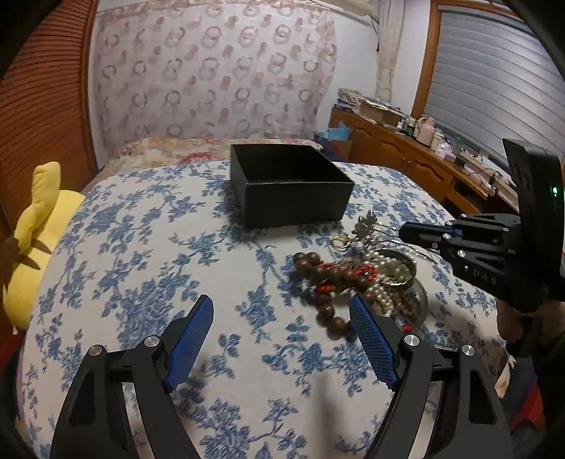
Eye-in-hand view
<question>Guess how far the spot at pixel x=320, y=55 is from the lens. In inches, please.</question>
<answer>about 60.2 inches</answer>
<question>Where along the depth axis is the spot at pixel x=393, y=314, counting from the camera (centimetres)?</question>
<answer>about 17.4 centimetres</answer>
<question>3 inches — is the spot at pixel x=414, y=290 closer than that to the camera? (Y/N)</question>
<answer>N</answer>
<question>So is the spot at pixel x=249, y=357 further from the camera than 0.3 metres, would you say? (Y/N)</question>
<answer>N</answer>
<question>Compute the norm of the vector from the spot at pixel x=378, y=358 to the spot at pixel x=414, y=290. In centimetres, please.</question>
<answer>about 16.8 centimetres</answer>
